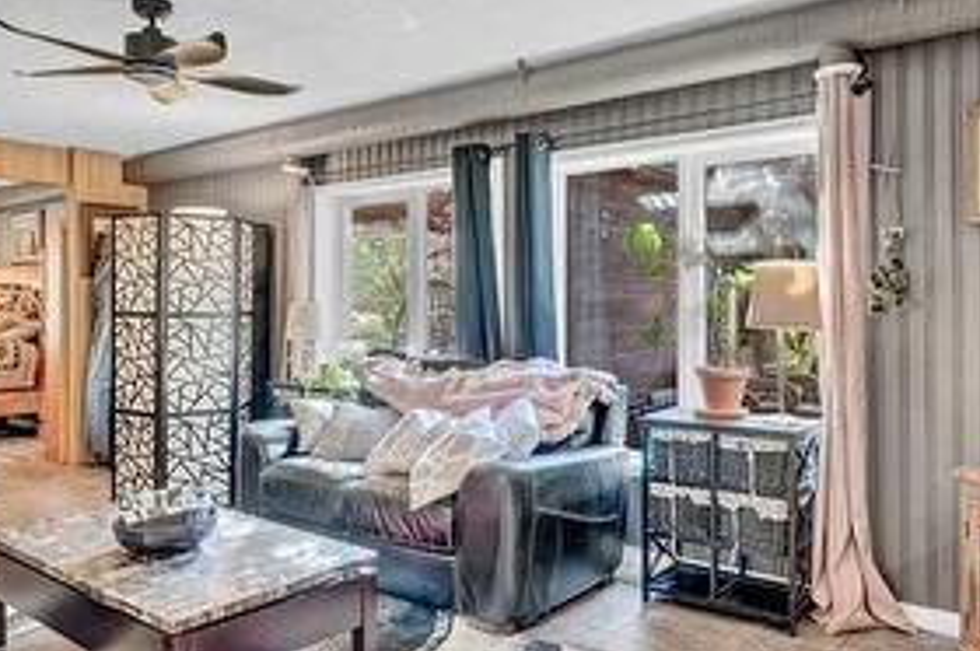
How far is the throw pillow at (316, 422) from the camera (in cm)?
420.7
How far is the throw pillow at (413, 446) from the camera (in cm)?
362.1
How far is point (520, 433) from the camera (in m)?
3.52
